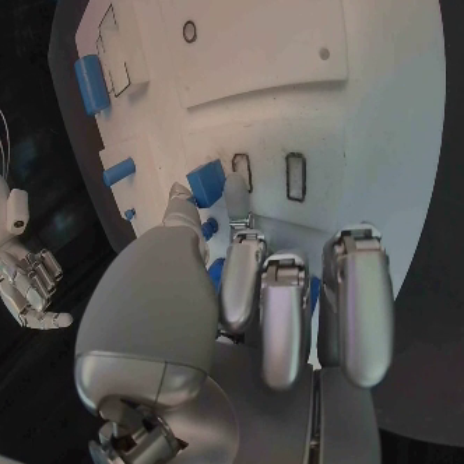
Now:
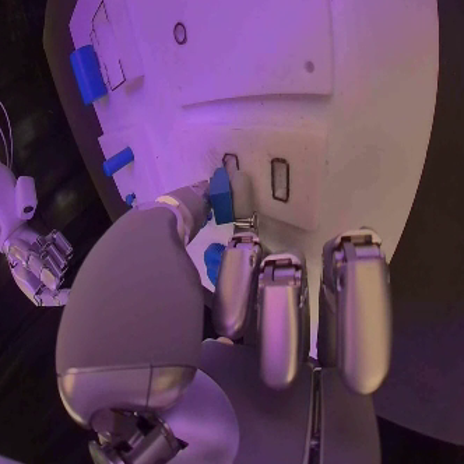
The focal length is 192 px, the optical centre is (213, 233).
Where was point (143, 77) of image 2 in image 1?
[148, 83]
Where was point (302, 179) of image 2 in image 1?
[319, 174]
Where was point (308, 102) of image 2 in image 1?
[323, 92]
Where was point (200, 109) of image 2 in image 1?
[208, 110]
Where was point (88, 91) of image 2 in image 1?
[91, 100]
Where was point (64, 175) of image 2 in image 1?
[63, 196]
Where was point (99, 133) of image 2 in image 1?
[100, 147]
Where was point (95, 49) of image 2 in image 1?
[100, 58]
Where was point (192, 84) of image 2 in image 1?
[201, 82]
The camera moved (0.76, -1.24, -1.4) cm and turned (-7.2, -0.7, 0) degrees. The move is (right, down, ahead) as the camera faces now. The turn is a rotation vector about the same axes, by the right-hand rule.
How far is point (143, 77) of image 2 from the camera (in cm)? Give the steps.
In image 1: (148, 83)
Lens distortion: too large to triangulate
Depth ≈ 15.3 cm
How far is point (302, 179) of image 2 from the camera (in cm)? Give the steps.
In image 1: (319, 174)
Lens distortion: too large to triangulate
Depth ≈ 10.4 cm
